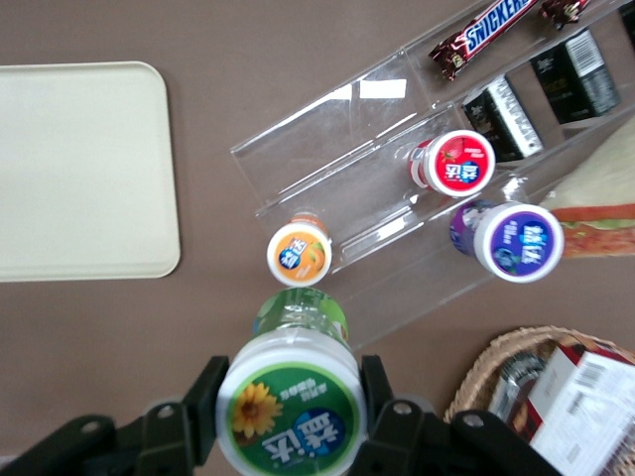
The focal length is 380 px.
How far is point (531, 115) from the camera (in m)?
0.43
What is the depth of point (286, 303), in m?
0.18
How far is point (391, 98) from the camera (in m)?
0.46
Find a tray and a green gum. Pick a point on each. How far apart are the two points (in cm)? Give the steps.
Tray: at (79, 169), depth ≈ 48.1 cm
Green gum: at (289, 408), depth ≈ 12.7 cm
Difference in the image plane ≈ 32.9 cm
Depth difference = 48.1 - 12.7 = 35.4 cm
Straight-line distance = √(difference in the image plane² + depth difference²) = √(32.9² + 35.4²) = 48.3 cm
